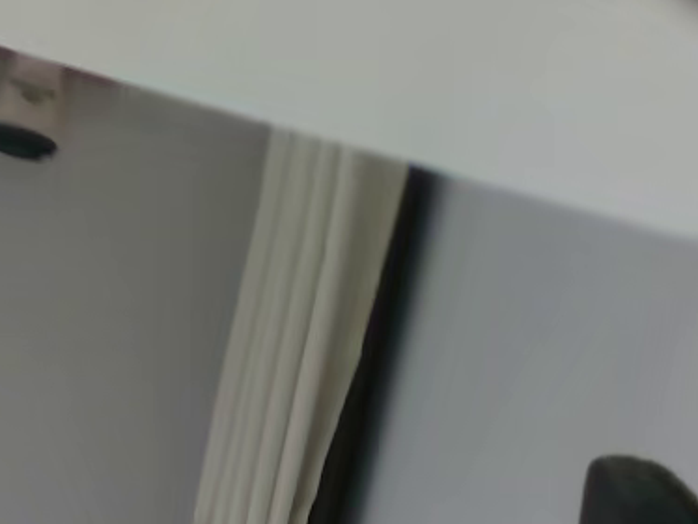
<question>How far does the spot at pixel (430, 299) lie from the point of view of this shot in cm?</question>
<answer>96.7 cm, roughly.</answer>
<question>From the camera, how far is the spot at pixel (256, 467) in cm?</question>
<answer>About 99.9 cm from the camera.</answer>
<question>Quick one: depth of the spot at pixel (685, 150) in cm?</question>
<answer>Roughly 45.2 cm from the viewpoint.</answer>
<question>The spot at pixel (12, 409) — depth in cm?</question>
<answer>Close to 132.1 cm.</answer>
